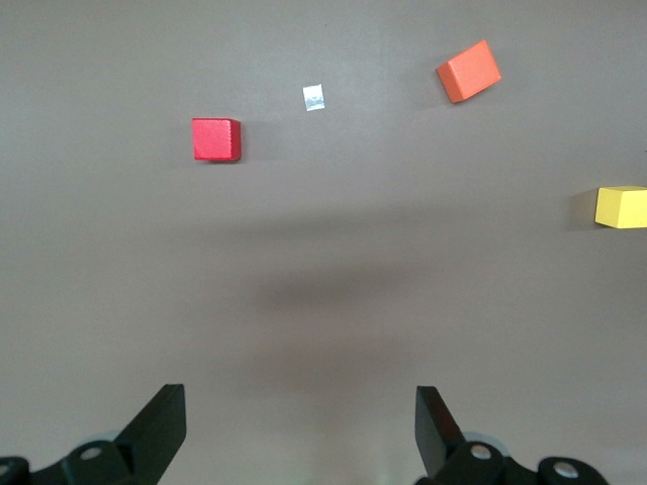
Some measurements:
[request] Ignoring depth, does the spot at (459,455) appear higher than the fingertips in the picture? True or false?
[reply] False.
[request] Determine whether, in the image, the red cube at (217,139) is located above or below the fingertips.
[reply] In the image, the red cube at (217,139) is above the fingertips.
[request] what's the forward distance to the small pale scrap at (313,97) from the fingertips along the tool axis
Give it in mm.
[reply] I'd say 366 millimeters.
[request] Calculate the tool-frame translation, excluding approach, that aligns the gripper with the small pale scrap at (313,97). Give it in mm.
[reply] It's 7 millimeters to the left and 226 millimeters up.
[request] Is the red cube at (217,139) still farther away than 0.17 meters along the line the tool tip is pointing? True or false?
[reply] true
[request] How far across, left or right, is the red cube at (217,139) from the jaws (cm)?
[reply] It's 12.3 centimeters to the left.
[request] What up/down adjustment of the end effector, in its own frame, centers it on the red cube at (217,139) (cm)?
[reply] In the tool frame, the vertical correction needed to align with the red cube at (217,139) is 16.5 centimeters up.
